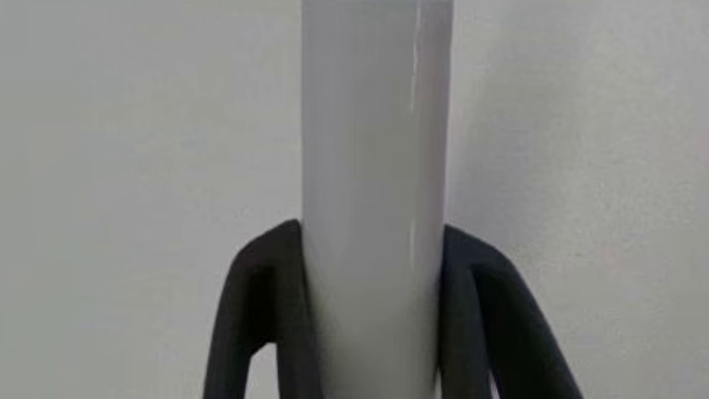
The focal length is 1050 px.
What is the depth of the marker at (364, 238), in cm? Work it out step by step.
True size ≈ 1.5 cm
Opposite edges: (304, 238), (441, 238)
Size in pixels = 441 - 304 = 137 px
Depth = focal length · true size / size in pixels = 1050 · 1.5 / 137 = 11.5 cm
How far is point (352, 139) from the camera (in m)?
0.11
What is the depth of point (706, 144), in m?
0.18
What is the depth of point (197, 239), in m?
0.20
